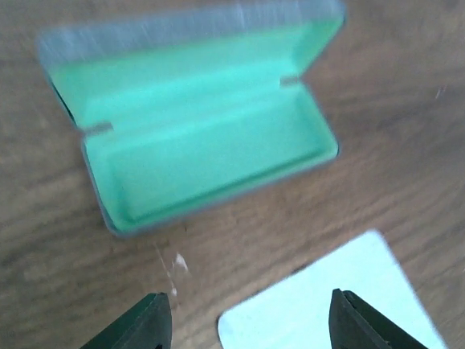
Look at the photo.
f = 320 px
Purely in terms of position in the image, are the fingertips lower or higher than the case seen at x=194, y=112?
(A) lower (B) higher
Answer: (A)
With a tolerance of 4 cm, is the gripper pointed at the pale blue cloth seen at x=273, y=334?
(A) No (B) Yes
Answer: (A)
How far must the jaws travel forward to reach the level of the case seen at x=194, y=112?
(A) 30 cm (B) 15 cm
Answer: (B)
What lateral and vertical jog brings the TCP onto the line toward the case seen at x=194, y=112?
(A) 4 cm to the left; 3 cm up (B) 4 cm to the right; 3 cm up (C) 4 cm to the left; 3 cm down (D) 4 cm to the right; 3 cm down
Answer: (A)
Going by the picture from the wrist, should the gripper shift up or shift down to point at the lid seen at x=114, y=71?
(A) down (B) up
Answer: (B)
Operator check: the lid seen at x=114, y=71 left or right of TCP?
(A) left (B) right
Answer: (A)
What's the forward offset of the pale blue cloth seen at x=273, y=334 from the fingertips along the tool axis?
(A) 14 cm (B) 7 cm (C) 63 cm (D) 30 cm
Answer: (B)
